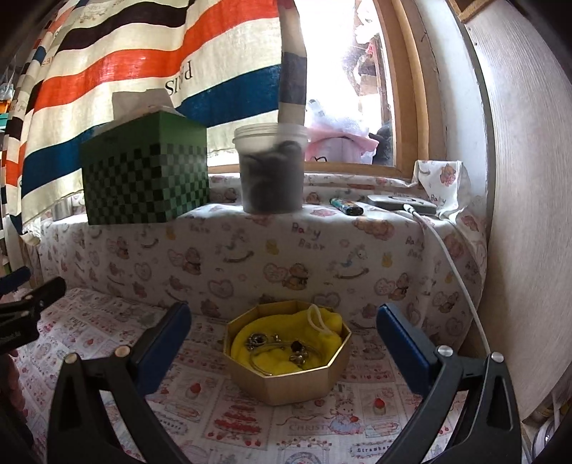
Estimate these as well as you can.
In terms of depth, which comes first from the camera: the cloth-covered ledge near x=250, y=246 or the gold box near x=289, y=382? -> gold box
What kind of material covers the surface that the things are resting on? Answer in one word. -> Cloth
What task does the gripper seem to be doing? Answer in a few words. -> Reaching for jewelry in a box
From this vantage point, how far off is point x=437, y=342? Use cm. Roughly is fine. Number only. -> 26
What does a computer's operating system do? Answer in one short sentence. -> It manages the computer's hardware and lets other programs run.
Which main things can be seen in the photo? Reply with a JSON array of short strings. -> ["tissue box", "plastic tub with lid", "octagonal box", "yellow cloth", "jewelry", "striped curtain", "window", "printed cloth", "white cable", "gripper fingers"]
